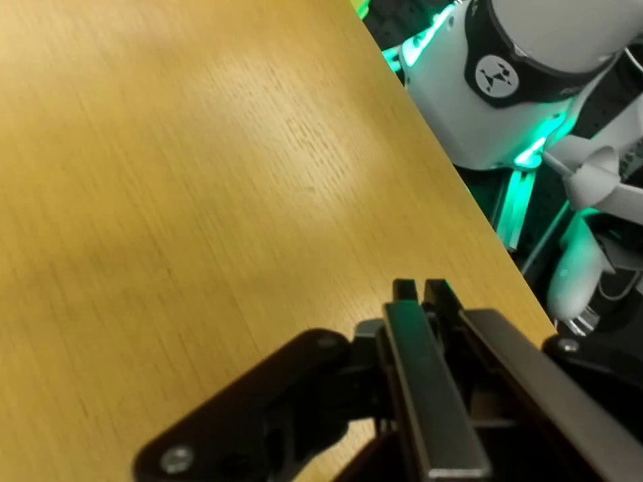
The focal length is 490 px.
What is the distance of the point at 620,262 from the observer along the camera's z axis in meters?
0.481

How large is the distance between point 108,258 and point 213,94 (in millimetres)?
123

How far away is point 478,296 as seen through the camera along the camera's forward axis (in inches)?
12.55

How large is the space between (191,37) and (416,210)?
0.188m

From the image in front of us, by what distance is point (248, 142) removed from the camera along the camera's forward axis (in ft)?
1.029

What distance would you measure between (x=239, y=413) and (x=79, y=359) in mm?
201

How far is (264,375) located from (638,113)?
48.1cm

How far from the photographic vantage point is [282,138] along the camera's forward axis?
0.320 m

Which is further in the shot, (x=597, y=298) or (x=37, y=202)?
(x=597, y=298)

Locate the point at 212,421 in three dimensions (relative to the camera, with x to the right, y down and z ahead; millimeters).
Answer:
(-19, 32, 87)

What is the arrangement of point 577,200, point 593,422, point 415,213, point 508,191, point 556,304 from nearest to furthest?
point 593,422 → point 415,213 → point 577,200 → point 556,304 → point 508,191

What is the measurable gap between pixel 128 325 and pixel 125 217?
6.1 centimetres

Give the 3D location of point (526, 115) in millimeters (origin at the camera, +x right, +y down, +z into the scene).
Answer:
(179, -110, 428)

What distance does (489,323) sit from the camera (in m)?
0.116

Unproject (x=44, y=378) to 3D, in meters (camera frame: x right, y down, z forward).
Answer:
(-0.139, 0.069, 0.250)

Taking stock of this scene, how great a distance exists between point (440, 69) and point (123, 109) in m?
0.282

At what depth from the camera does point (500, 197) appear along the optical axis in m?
0.514

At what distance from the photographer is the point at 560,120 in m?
0.448

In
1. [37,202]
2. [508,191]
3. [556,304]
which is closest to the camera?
[37,202]

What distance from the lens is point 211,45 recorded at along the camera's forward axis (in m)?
0.329

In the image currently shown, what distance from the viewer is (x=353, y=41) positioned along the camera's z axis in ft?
1.174

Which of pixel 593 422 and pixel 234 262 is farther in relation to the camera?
pixel 234 262

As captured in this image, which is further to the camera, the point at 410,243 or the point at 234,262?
the point at 410,243
